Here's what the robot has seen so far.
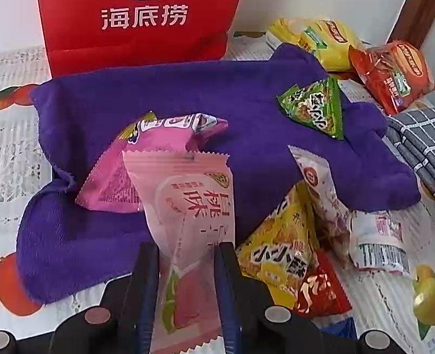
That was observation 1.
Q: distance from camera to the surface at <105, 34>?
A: 33 cm
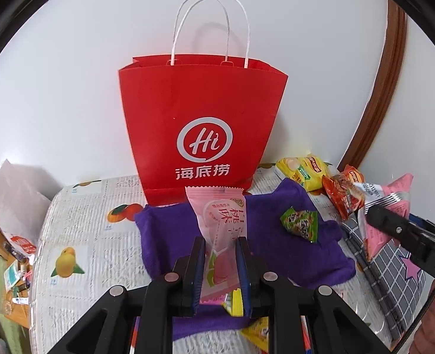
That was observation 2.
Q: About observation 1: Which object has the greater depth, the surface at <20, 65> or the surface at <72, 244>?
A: The surface at <20, 65>
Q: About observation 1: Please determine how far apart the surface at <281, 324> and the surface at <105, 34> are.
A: 35 cm
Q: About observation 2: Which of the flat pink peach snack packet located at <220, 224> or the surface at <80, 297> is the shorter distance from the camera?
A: The flat pink peach snack packet located at <220, 224>
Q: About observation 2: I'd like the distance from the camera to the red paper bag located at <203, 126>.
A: 25 cm
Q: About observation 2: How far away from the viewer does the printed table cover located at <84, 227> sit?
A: 29 cm
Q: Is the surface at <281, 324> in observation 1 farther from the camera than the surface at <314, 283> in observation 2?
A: No
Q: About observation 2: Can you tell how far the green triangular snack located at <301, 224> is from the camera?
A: 30 cm
